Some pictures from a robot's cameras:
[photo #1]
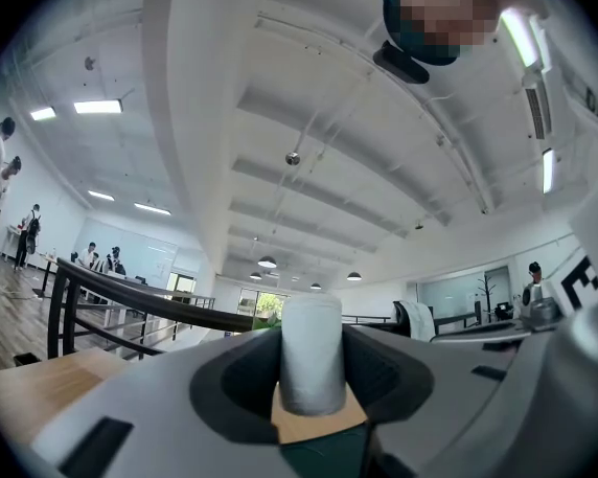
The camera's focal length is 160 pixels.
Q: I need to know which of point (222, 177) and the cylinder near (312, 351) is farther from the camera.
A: point (222, 177)
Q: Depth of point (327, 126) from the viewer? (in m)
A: 2.13 m
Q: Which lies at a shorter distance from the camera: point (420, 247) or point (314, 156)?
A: point (314, 156)
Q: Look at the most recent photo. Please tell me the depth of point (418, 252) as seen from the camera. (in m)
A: 3.96 m
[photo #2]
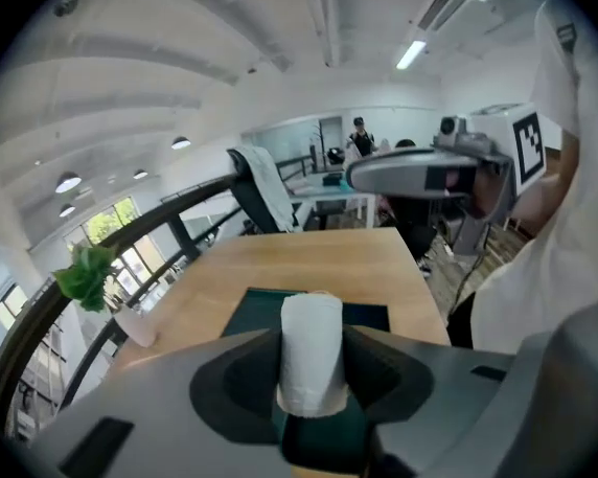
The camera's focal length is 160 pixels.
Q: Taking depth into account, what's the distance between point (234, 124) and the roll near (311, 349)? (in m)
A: 5.35 m
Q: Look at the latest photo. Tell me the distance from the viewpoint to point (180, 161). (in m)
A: 4.49 m
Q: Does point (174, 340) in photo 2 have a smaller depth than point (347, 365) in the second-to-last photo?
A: no
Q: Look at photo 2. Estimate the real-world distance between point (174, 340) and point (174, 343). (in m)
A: 0.01 m
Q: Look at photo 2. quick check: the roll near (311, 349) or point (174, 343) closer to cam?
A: the roll near (311, 349)
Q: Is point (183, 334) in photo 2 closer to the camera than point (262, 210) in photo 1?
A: yes
